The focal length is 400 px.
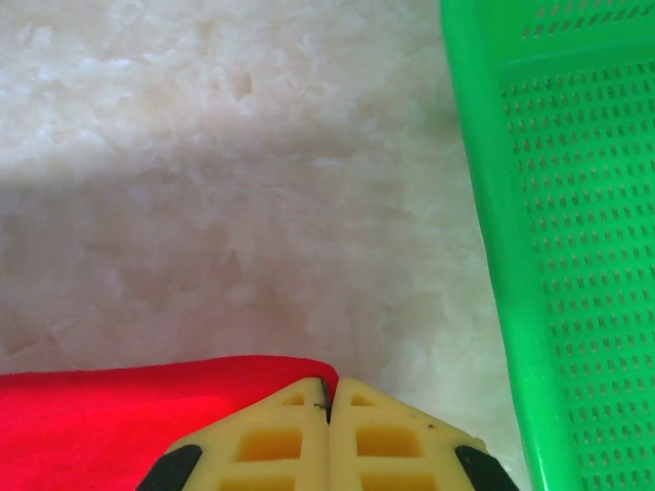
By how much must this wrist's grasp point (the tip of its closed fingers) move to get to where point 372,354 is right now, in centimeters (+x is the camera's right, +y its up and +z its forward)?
(2.5, -2.5, 13.8)

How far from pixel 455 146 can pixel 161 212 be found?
0.604 ft

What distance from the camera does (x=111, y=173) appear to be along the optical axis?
0.25 meters

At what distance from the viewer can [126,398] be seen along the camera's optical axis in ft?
0.70

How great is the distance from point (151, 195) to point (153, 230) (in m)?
0.02

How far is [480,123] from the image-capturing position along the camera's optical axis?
5.77 inches

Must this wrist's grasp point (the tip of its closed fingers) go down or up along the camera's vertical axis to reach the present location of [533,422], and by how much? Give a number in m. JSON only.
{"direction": "down", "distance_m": 0.024}

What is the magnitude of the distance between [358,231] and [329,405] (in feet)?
0.55

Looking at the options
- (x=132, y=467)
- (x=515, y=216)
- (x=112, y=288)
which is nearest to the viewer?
(x=515, y=216)

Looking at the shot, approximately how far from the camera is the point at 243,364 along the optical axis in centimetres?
23.0

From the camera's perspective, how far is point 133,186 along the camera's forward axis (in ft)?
0.82

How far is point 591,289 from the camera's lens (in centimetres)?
21.8

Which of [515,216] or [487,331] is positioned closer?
[515,216]

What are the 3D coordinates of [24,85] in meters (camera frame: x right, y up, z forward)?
(-0.200, 0.109, 0.263)

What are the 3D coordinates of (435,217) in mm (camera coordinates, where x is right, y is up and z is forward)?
(63, 19, 237)

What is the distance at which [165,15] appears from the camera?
261mm

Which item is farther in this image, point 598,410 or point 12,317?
point 12,317

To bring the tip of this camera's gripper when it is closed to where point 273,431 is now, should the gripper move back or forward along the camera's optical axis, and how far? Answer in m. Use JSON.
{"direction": "back", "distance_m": 0.022}

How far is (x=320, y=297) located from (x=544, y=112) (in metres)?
0.17

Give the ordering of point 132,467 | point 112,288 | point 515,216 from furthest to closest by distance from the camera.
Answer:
point 112,288
point 132,467
point 515,216

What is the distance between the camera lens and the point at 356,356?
0.23m

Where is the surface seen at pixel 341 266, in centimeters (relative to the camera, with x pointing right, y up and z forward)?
(0.8, -1.0, 23.8)

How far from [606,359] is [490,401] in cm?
6.4

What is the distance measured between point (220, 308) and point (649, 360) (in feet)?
0.78

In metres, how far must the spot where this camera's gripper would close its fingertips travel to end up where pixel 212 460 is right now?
0.04

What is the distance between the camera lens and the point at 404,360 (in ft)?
0.76
